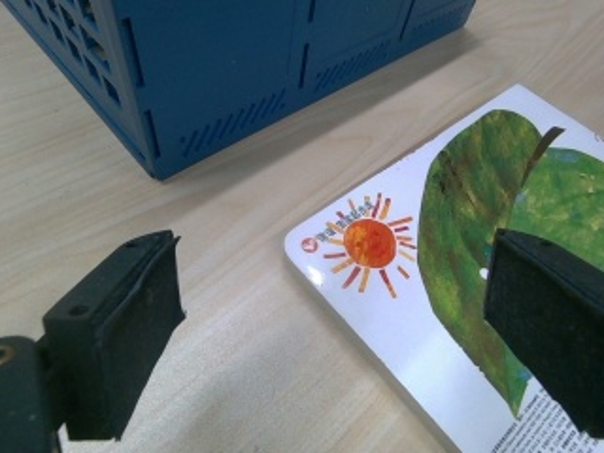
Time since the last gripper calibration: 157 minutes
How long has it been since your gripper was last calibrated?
157 minutes
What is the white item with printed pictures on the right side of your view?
A children's board book
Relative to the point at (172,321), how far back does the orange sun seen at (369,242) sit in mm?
79 millimetres.
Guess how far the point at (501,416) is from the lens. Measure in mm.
138 millimetres.
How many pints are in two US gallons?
16 pints
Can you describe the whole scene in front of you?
I'm looking down at a light wood-grain surface with a blue perforated container at the top. On the right lies a white book with a sun and a large green leaf printed on it. My dark gripper fingers show at the left and right edges.
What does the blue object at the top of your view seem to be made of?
It seems to be made of plastic.
